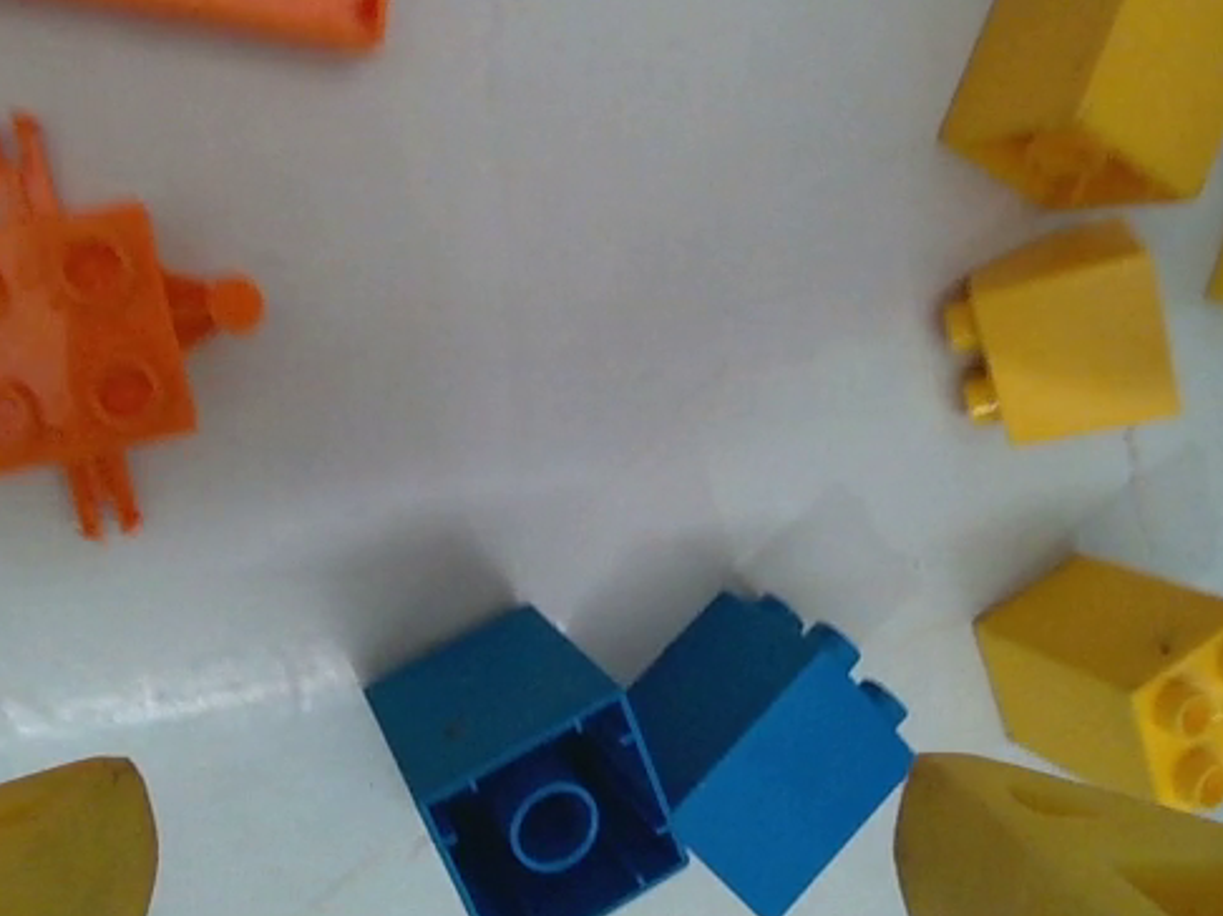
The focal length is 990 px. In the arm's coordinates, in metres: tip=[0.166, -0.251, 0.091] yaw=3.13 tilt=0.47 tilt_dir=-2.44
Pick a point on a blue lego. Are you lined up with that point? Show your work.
Blue lego: pixel (514, 741)
Where the gripper would land: (358, 589)
Gap right in the picture ≈ 0.012 m
Gap up in the picture ≈ -0.011 m
Picture right, in the arm's axes = (cos(yaw), sin(yaw)) = (cos(3.13), sin(3.13)) = (-1.000, 0.012)
Picture up, in the arm's axes = (-sin(yaw), cos(yaw)) = (-0.012, -1.000)
Move = gap right * picture right + gap up * picture up = 0.012 * (-1.000, 0.012) + (-0.011) * (-0.012, -1.000) = (-0.012, 0.011) m
New position = tip + move = (0.166, -0.251) + (-0.012, 0.011) = (0.154, -0.240) m
Length of the move = sqrt((-0.012)^2 + 0.011^2) = 0.016 m
Lined up (within 0.02 m)? 0.016 < 0.02, so yes
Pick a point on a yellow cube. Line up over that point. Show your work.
Yellow cube: pixel (1123, 36)
Where the gripper would land: (358, 589)
Gap right in the picture ≈ 0.120 m
Gap up in the picture ≈ 0.087 m
Picture right, in the arm's axes = (cos(yaw), sin(yaw)) = (cos(3.13), sin(3.13)) = (-1.000, 0.012)
Picture up, in the arm's axes = (-sin(yaw), cos(yaw)) = (-0.012, -1.000)
Move = gap right * picture right + gap up * picture up = 0.120 * (-1.000, 0.012) + 0.087 * (-0.012, -1.000) = (-0.121, -0.086) m
New position = tip + move = (0.166, -0.251) + (-0.121, -0.086) = (0.045, -0.337) m
Length of the move = sqrt((-0.121)^2 + (-0.086)^2) = 0.148 m
Lined up to begin with (within 0.02 m)? 0.148 >= 0.02, so no
